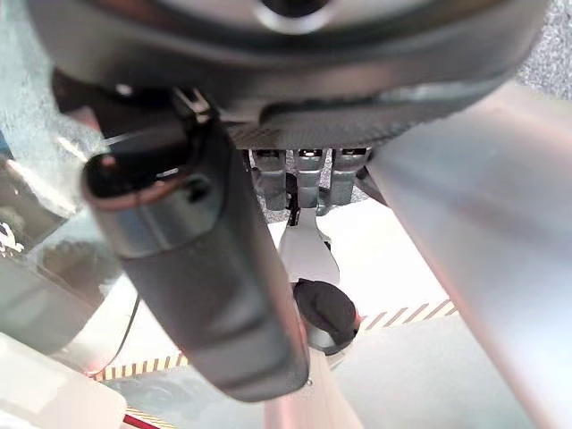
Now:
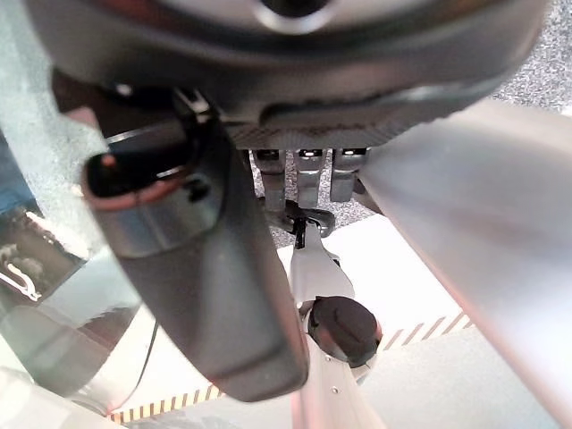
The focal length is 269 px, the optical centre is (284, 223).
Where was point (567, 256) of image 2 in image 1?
out of view
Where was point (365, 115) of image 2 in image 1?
on the gripper
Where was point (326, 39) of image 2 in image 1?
on the gripper
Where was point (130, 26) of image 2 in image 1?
on the gripper
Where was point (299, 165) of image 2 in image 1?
on the gripper
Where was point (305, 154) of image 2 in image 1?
on the gripper
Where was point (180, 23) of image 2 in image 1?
on the gripper
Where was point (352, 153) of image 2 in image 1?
on the gripper
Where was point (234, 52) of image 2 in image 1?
on the gripper
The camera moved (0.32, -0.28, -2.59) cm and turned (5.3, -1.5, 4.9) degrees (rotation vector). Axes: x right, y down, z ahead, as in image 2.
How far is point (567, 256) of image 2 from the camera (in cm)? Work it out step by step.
Same point in image 1: out of view, so can't triangulate
Estimated depth ≈ 8.7 cm
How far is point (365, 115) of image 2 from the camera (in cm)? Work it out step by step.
Same point in image 1: it moves with the camera, so can't triangulate
Estimated depth ≈ 6.0 cm
